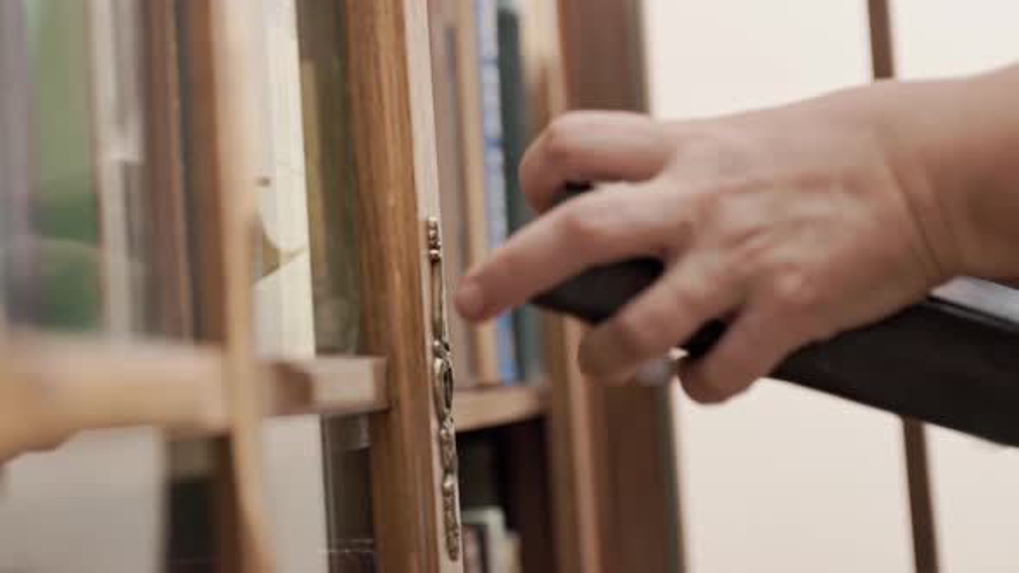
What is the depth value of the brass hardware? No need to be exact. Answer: About 62 centimeters from the camera.
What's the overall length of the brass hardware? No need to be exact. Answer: It's about 12 centimeters long.
